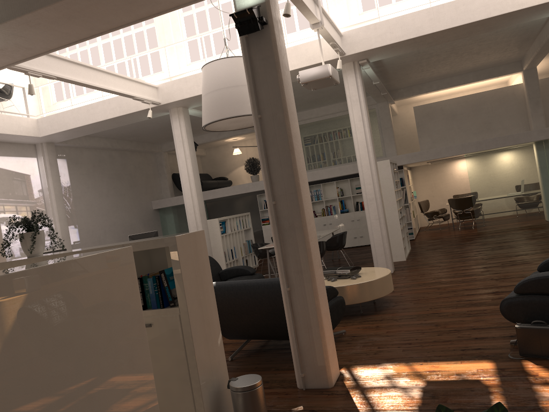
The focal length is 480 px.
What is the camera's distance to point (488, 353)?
210 inches

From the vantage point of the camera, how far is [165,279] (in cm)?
434

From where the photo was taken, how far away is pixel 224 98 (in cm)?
831

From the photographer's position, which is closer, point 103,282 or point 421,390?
point 103,282

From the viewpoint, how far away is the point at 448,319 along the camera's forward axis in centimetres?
684

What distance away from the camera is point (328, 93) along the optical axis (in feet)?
51.3

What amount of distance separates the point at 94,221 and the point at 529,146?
14.5 meters

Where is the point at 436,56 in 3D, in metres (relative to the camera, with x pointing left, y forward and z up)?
(-4.45, 13.09, 4.13)

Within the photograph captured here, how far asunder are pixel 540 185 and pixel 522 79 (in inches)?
142

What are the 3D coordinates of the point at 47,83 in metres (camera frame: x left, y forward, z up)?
(6.32, 13.26, 3.42)

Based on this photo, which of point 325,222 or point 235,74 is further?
point 325,222

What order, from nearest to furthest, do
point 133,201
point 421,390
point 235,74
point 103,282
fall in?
point 103,282
point 421,390
point 235,74
point 133,201

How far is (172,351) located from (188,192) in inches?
340

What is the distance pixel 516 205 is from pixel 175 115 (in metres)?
11.1

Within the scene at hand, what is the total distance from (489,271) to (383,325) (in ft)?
12.2

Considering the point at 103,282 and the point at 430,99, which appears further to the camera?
the point at 430,99

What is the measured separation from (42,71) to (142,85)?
3172mm

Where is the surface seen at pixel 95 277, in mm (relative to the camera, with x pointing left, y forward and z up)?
(1221, 3236, -483)

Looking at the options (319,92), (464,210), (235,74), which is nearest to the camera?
(235,74)

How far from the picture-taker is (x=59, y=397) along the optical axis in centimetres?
281

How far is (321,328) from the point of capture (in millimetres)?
5104

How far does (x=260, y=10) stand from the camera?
16.7 ft

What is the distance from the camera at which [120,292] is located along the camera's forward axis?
11.3 ft
